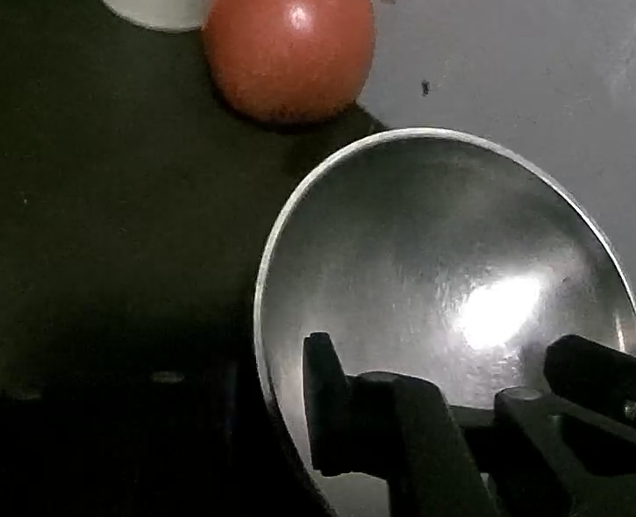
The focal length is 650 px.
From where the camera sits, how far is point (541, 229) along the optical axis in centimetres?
19.6

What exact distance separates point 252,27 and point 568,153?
135 mm

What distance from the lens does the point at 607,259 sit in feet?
0.631

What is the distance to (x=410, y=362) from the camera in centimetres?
18.4

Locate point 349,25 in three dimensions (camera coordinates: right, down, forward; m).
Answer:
(0.013, -0.088, 0.237)

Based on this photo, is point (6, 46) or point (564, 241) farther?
point (6, 46)

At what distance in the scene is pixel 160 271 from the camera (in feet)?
0.696

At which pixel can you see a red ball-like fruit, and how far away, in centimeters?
(289,36), 22.9 centimeters

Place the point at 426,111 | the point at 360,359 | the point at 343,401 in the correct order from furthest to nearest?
1. the point at 426,111
2. the point at 360,359
3. the point at 343,401

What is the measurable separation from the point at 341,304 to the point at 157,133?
0.112m

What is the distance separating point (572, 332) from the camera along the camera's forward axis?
192 mm

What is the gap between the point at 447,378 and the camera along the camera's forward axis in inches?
7.31

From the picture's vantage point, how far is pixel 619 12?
20.6 centimetres

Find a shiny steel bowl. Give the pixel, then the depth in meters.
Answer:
[443,282], 0.192 meters

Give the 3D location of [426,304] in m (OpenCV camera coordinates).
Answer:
(0.032, 0.014, 0.190)

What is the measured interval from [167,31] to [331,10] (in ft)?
0.283

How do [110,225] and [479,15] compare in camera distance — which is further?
[479,15]

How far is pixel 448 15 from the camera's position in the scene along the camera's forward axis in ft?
0.821

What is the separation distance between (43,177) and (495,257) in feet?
0.504
